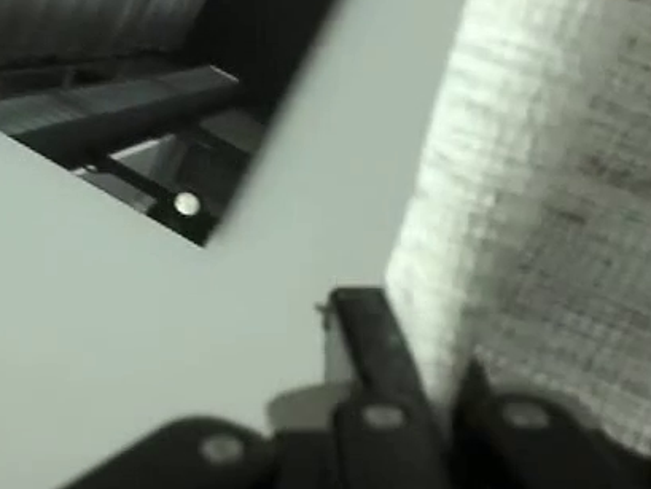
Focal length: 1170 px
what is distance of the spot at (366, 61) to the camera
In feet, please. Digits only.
4.2
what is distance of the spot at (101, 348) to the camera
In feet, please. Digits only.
4.2
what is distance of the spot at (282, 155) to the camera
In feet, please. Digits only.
4.2
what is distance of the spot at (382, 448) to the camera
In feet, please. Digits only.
0.4
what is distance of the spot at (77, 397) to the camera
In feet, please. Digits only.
4.2
